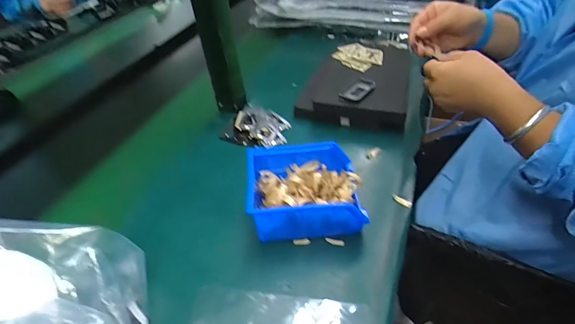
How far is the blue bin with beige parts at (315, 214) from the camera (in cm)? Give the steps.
Opposite edges: (247, 213), (368, 213)
True size ≈ 15.6 cm
Apparent size = 368 - 247 = 121 px
Focal length ≈ 340 px
Depth = focal length · true size / apparent size = 340 · 15.6 / 121 = 43.8 cm
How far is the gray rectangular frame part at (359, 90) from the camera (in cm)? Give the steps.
Opposite edges: (345, 101), (373, 81)
True size ≈ 6.0 cm
Apparent size = √((373 - 345)² + (101 - 81)²) = 34 px
Depth = focal length · true size / apparent size = 340 · 6.0 / 34 = 60.0 cm
